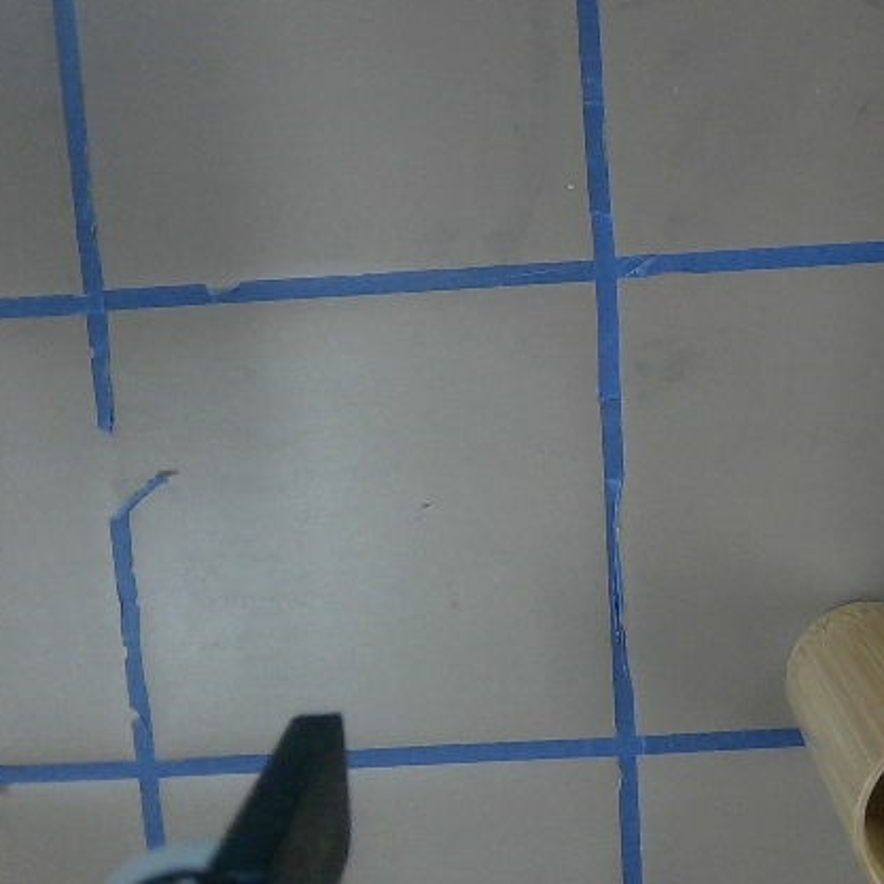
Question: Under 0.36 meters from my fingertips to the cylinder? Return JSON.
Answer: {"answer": true}

